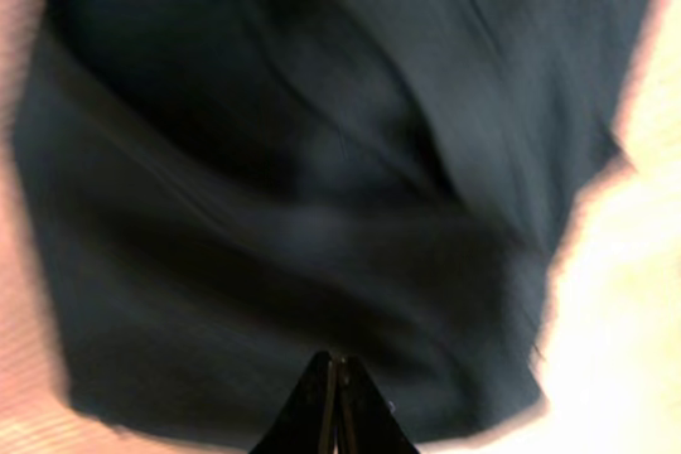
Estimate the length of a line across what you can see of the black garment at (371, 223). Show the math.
Actual size ≈ 25.8 cm
Edge pixels: (33, 223), (565, 223)
Apparent size = 565 − 33 = 532 px
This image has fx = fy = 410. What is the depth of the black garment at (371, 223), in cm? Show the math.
Distance from the camera = focal length × actual size / apparent size = 410 × 25.8 / 532 = 19.9 cm
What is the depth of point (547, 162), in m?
0.200
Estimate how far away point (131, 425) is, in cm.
23.4
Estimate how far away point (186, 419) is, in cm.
23.6
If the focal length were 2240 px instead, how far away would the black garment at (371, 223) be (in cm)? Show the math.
Distance from the camera = focal length × actual size / apparent size = 2240 × 25.8 / 532 = 108.6 cm
